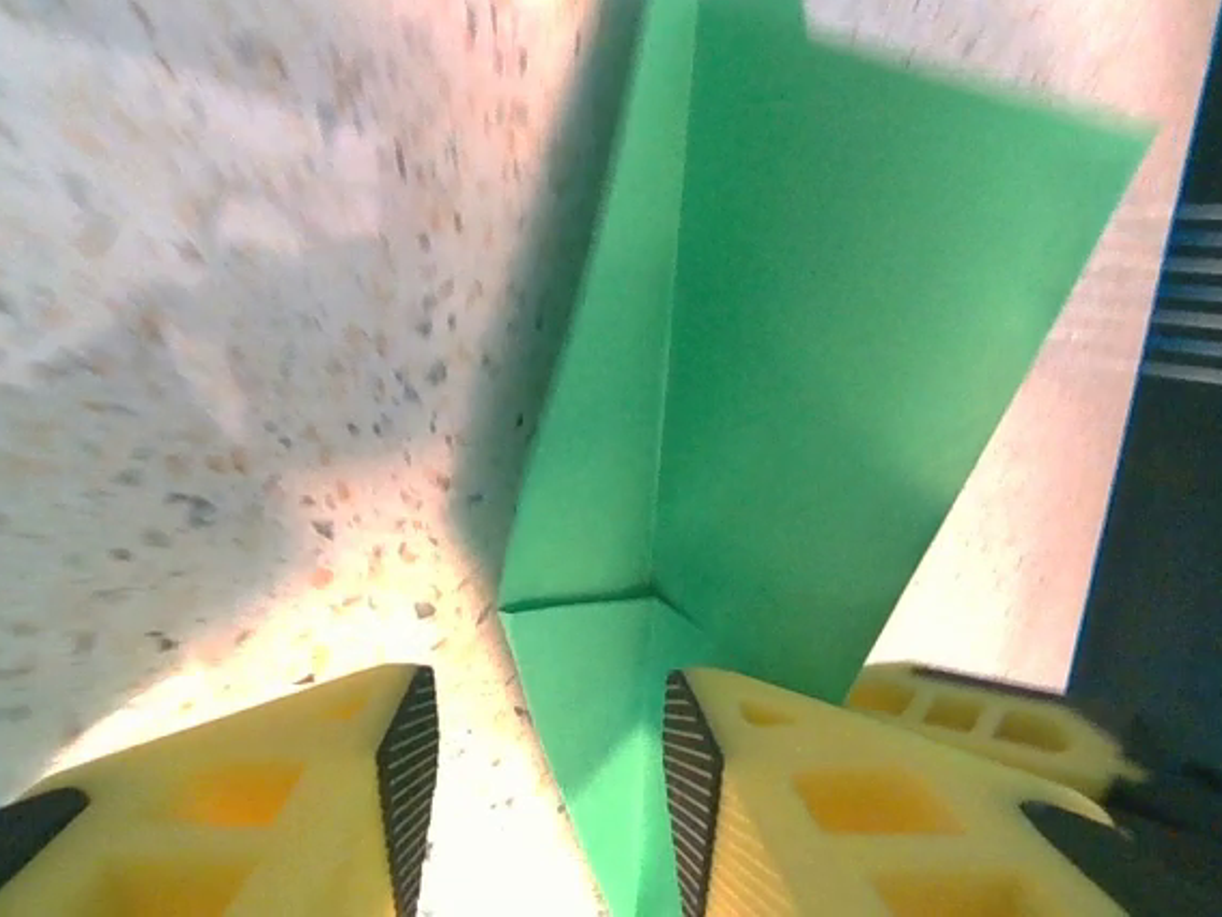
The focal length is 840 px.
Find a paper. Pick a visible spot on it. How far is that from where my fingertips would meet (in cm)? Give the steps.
Where the fingertips would meet: pixel (551, 707), depth ≈ 9.3 cm
Paper: pixel (844, 244), depth ≈ 12.3 cm
Ahead = object depth − fingertip depth = 12.3 − 9.3 = 3.0 cm
Right of the fingertips ≈ 4.4 cm
Down from the fingertips ≈ -5.7 cm
Total distance = √(ahead² + right² + down²) = √(3.0² + 4.4² + (-5.7)²) = 7.8 cm
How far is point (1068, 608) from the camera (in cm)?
49.8
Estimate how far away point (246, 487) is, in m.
0.099
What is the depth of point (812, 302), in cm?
12.7
